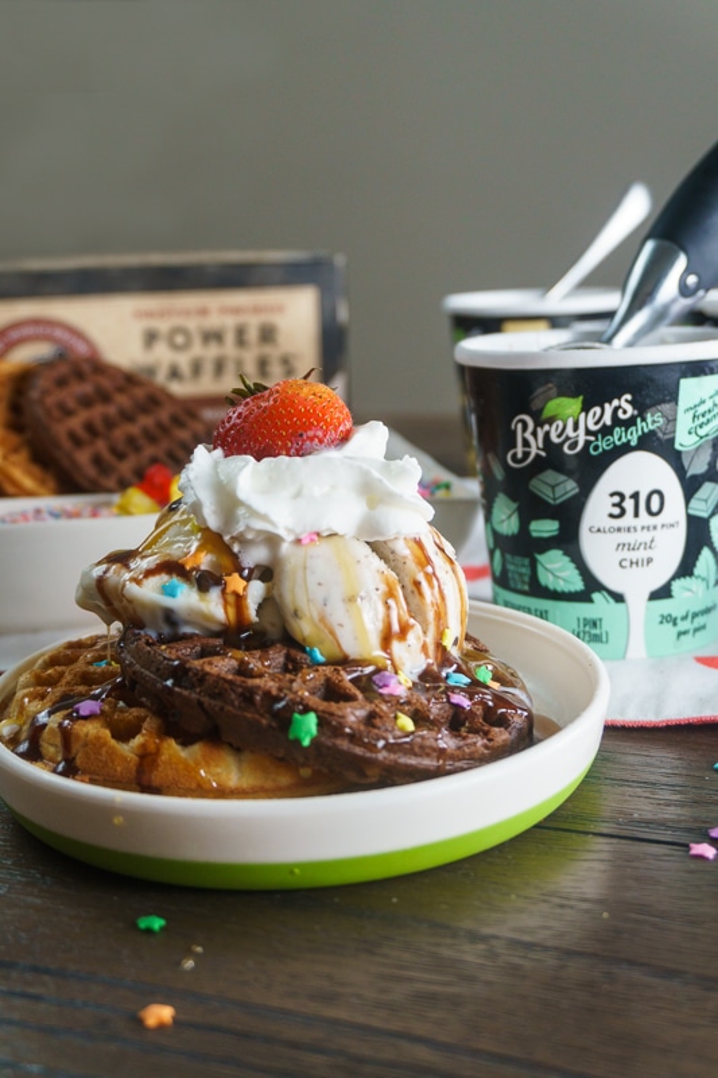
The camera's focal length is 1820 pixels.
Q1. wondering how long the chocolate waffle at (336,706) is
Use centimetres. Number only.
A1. 9.5

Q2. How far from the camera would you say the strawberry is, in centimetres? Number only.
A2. 45.6

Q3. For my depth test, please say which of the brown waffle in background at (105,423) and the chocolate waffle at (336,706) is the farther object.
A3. brown waffle in background

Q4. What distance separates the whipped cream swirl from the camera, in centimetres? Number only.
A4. 44.2

